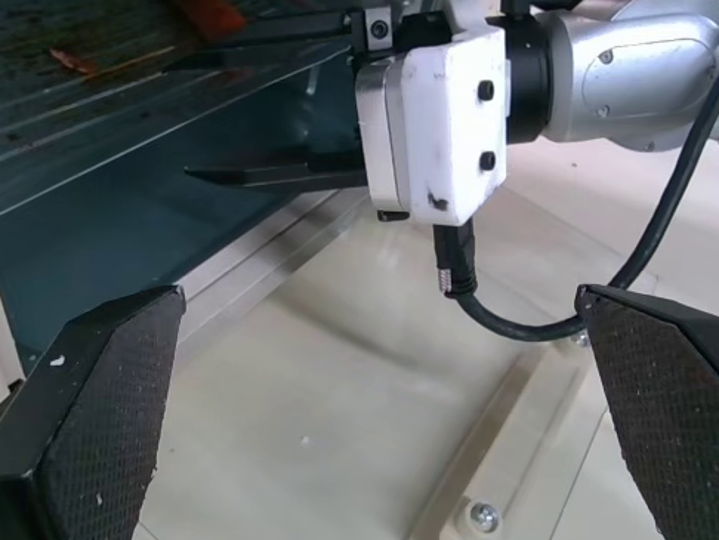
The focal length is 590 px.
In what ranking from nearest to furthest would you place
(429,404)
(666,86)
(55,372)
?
(55,372)
(666,86)
(429,404)

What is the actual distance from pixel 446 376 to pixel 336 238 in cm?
8.9

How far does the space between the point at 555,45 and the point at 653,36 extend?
30mm

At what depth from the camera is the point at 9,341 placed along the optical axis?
0.149 m

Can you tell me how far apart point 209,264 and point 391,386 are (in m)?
0.092

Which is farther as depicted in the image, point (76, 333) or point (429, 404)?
point (429, 404)

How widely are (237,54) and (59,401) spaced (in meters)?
0.191

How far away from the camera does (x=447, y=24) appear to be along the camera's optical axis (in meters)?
0.184

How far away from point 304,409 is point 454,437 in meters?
0.062

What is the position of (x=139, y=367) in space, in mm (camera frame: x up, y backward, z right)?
(-14, -82, -31)

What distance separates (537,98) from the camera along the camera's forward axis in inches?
7.91

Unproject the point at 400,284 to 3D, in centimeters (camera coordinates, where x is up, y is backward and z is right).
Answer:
(-0.7, -29.0, 2.0)

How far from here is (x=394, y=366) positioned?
0.258 meters

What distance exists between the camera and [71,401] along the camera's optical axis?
6.3 centimetres

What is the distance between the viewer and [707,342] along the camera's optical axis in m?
0.076

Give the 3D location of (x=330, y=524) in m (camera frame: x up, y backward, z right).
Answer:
(-0.089, -0.206, -0.010)

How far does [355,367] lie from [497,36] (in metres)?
0.146

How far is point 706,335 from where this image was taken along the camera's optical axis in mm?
77

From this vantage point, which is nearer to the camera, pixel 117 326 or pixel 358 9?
pixel 117 326

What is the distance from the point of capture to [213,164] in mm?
228

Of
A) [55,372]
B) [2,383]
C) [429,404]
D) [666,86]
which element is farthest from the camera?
[429,404]

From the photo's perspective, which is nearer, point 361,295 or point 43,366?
point 43,366

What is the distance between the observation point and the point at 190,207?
26.5cm
